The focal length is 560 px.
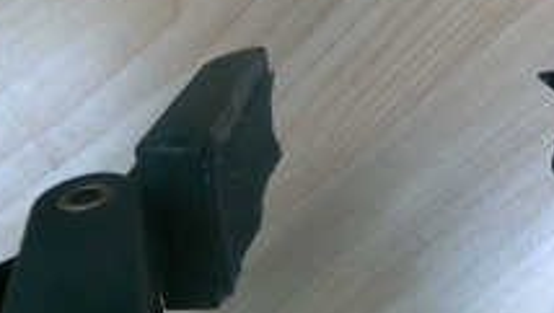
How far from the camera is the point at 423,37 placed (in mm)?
181

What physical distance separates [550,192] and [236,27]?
0.376ft

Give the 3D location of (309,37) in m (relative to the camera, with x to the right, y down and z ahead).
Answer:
(0.011, -0.039, 0.184)

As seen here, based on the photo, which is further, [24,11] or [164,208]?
[24,11]

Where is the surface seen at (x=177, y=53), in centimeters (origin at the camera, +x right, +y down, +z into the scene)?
(-3.1, -3.3, 18.6)

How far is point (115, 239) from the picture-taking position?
7.2 centimetres

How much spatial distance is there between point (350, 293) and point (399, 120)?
5.5cm

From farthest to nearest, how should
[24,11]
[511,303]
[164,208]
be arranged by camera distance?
[24,11] → [511,303] → [164,208]

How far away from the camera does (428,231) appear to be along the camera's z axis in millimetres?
170

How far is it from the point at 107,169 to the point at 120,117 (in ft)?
0.053

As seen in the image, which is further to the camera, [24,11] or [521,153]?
[24,11]

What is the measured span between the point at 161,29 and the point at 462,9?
0.100m

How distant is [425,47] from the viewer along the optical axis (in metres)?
0.180

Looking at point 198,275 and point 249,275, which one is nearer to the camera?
point 198,275

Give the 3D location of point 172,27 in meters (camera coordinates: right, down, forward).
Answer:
(-0.033, -0.042, 0.188)

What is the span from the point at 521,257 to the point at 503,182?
0.024 m

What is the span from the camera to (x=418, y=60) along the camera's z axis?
0.180 meters

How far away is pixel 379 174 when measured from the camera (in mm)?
174

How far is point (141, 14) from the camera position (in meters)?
0.190

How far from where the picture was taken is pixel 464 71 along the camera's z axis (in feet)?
0.583

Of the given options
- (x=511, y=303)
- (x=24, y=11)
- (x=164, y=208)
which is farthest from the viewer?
(x=24, y=11)

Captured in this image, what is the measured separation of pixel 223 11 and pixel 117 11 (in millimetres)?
33

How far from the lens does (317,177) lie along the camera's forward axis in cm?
17.5
